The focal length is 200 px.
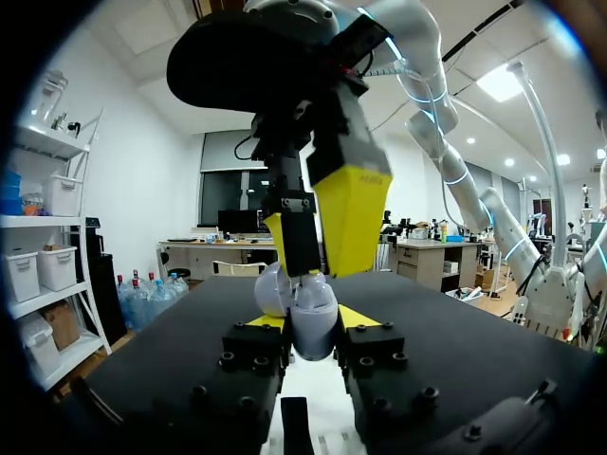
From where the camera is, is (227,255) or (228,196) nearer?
(227,255)

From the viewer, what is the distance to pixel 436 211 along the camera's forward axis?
10.167 ft

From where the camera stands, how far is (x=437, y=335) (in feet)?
0.837

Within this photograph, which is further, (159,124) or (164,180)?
(164,180)

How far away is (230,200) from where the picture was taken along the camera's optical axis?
294.6 cm

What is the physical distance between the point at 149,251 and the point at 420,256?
117.42 inches

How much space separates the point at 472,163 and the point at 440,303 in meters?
4.641

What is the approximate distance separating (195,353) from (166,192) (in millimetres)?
2772

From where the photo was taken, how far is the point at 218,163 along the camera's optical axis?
282.9 cm

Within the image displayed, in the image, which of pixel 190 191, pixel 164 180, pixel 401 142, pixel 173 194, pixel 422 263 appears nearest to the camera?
pixel 422 263

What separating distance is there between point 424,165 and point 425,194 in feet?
1.898

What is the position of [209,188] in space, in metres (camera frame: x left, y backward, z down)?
(1.690, -2.895, -0.708)

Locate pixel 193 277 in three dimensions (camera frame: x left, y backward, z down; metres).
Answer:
(1.819, -2.617, 0.700)

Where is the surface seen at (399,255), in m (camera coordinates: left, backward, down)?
(-0.950, -2.032, 0.261)

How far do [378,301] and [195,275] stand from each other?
9.737 feet

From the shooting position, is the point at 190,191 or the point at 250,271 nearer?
the point at 250,271

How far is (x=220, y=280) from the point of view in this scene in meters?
0.606

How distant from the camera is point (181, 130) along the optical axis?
7.550 ft

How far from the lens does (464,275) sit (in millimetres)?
1739

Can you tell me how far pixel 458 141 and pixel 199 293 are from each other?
152.90 inches

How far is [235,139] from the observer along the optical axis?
9.302 ft

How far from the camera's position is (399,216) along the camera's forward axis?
2.950 meters

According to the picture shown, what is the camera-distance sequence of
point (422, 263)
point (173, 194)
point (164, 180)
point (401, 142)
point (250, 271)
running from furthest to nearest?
1. point (401, 142)
2. point (173, 194)
3. point (164, 180)
4. point (422, 263)
5. point (250, 271)
